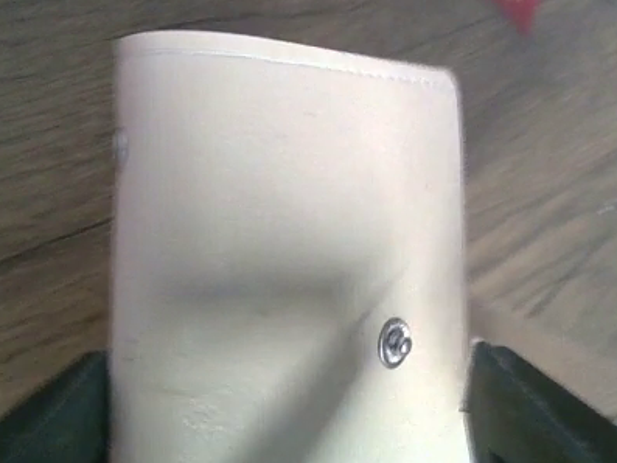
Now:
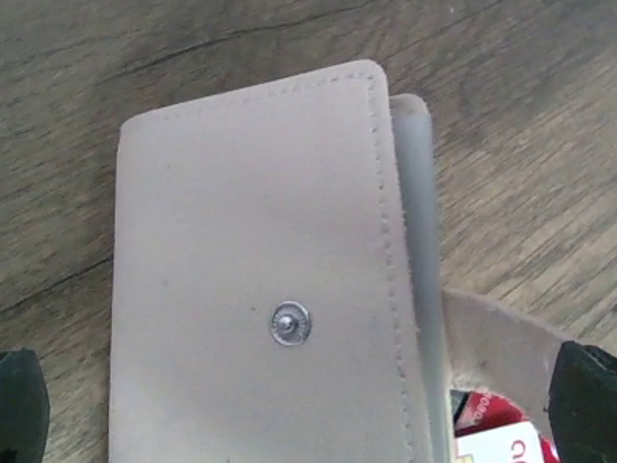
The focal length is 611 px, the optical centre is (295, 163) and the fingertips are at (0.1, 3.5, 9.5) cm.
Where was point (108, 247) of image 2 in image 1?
[104, 210]
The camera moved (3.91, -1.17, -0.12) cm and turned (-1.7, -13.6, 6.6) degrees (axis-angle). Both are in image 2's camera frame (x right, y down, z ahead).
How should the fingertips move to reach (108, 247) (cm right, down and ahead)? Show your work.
Same point in image 1: (104, 210)
Lens distortion: small
With the camera's turn undone = (104, 210) rotated by (1.7, 13.6, -6.6) degrees = (260, 203)
Shift in x = 260 − 108 = 152 px
Pixels from centre = 260 − 295 = -35 px
Depth = (focal length × move right − pixels from centre × move ahead) / shift = (611 × 3.91 − (-35) × (-0.12)) / 152 = (2389.01 − 4.2) / 152 = 2384.81 / 152 = 15.7 cm
Right of the camera = (x − centre x) × depth / focal length = (108 − 295) × 15.7 / 611 = -4.8 cm
Down from the camera = (y − centre y) × depth / focal length = (247 − 163) × 15.7 / 611 = 2.2 cm
From the fingertips = (right, down, depth) − fingertips = (-4.8, 2.2, 15.7) − (0.1, 3.5, 9.5) = (-4.9, -1.3, 6.2) cm
Would closing now pinch that exact spot? no
